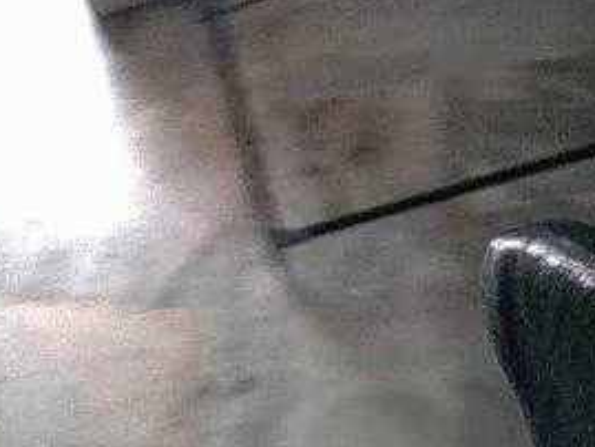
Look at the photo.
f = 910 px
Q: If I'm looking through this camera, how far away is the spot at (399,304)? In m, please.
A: Estimated at 1.006 meters.
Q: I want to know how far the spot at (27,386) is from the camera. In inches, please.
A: 39.2 inches.
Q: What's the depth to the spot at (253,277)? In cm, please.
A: Close to 107.1 centimeters.
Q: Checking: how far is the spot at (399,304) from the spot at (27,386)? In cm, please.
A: Roughly 42.5 centimeters in a straight line.
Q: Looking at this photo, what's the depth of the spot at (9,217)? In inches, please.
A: Somewhere near 48.7 inches.
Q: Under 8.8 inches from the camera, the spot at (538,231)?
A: yes
